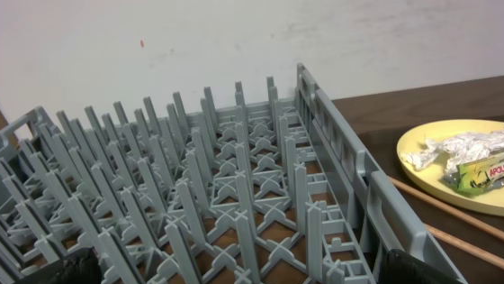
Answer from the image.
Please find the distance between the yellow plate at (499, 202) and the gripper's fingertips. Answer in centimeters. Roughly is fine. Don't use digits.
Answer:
Thirty-three centimetres
